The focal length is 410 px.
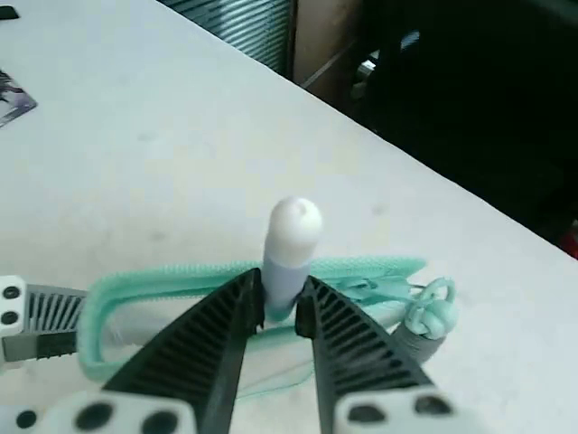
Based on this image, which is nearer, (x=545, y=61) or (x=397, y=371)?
(x=397, y=371)

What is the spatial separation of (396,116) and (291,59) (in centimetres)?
57.2

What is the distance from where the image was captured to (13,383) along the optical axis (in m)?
0.279

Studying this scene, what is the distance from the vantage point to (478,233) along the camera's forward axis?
41.8cm

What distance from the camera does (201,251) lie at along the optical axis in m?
0.363

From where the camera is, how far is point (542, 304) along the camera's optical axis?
0.379m

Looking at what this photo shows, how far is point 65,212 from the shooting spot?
363mm

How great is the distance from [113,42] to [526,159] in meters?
0.593

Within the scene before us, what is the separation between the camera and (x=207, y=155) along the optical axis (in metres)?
0.430

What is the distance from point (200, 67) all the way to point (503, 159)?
0.461m

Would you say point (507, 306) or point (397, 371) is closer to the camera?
point (397, 371)

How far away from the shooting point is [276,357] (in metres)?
0.319

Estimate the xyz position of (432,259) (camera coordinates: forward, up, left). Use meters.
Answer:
(0.393, -0.041, -0.130)

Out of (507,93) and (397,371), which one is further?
(507,93)

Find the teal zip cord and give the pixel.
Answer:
(429,303)

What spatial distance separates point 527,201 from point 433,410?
668mm

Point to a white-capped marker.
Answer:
(294,230)

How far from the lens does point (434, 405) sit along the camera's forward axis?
0.076 m

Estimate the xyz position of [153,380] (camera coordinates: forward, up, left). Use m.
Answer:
(0.083, -0.033, 0.029)
